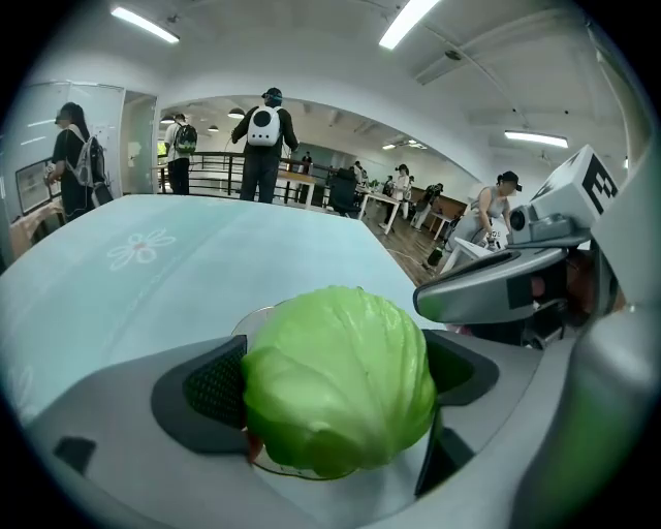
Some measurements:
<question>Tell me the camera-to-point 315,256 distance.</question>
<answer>roughly 31.4 centimeters</answer>
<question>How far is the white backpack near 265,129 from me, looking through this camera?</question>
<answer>roughly 110.4 centimeters</answer>
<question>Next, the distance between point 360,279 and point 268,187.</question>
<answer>roughly 162.9 centimeters</answer>
